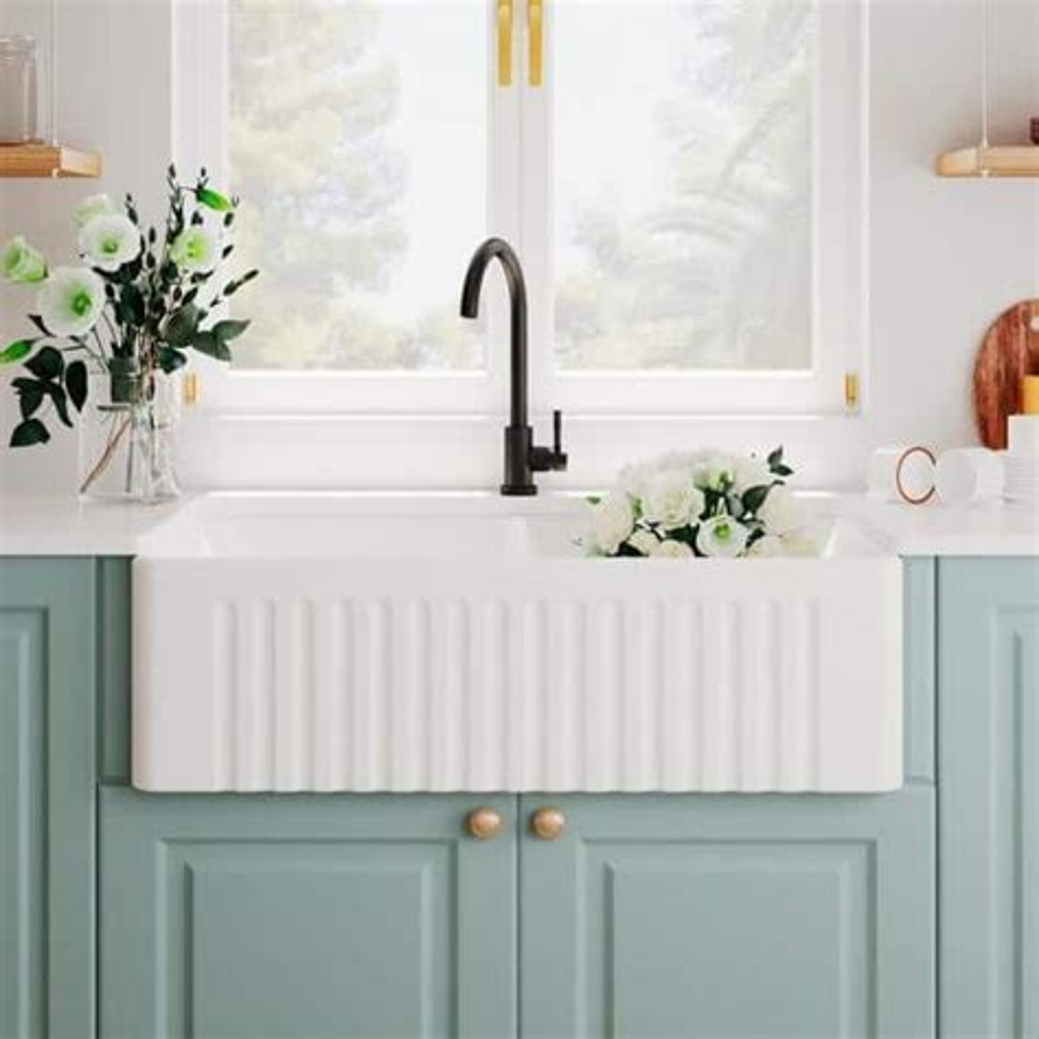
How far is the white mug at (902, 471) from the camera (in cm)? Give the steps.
Edge pixels: (868, 475), (936, 475)
Actual size ≈ 9.0 cm
Size in pixels = 936 − 868 = 68 px
Focal length ≈ 1930 px
Depth = focal length × actual size / size in pixels = 1930 × 9.0 / 68 = 255.4 cm
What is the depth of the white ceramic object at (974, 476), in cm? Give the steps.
Edge pixels: (935, 476), (1005, 476)
Actual size ≈ 9.2 cm
Size in pixels = 1005 − 935 = 70 px
Depth = focal length × actual size / size in pixels = 1930 × 9.2 / 70 = 253.7 cm
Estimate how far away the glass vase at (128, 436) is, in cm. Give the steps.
Edge pixels: (135, 369), (135, 502)
Actual size ≈ 18.1 cm
Size in pixels = 502 − 369 = 133 px
Depth = focal length × actual size / size in pixels = 1930 × 18.1 / 133 = 262.7 cm
